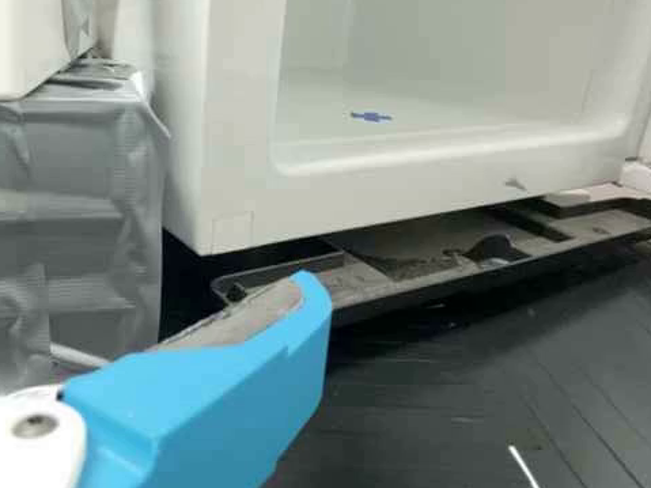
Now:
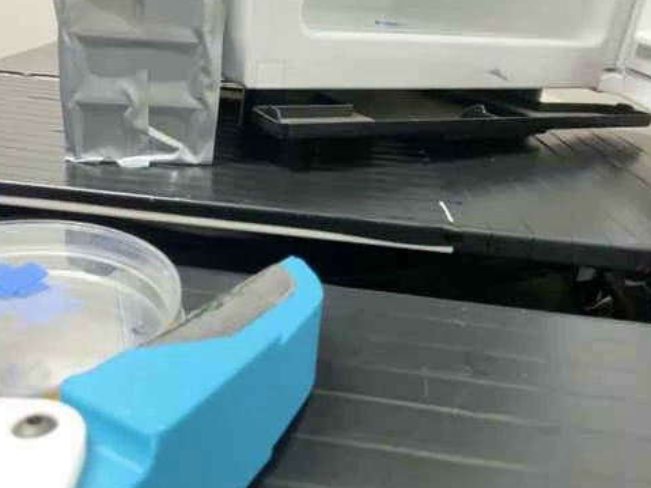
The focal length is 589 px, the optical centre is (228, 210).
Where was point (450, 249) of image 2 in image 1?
out of view
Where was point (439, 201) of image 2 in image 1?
[513, 447]
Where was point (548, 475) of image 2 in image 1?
out of view
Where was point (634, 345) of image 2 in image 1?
out of view
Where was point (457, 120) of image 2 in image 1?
[488, 270]
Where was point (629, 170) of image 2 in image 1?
out of view
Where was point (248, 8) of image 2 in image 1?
[195, 146]
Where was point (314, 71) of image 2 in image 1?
[292, 217]
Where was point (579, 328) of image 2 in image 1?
out of view
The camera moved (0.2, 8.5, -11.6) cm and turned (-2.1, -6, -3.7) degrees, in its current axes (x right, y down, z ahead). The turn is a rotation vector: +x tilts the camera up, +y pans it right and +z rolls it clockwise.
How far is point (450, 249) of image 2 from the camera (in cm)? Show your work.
Match in image 1: out of view, so can't triangulate
Estimated depth ≈ 28.0 cm
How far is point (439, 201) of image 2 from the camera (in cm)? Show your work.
Match in image 1: (513, 447)
Lens distortion: small
With the camera's turn undone = (513, 447) rotated by (2.1, 6, 3.7) degrees = (572, 456)
Shift in y = 456 - 201 = 255 px
Pixels from centre = 456 - 210 = 246 px
Depth = (focal length · move down - pixels from centre · move ahead) / shift = (589 · 8.5 - 246 · (-11.6)) / 255 = (5006.5 - (-2853.6)) / 255 = 7860.1 / 255 = 30.8 cm
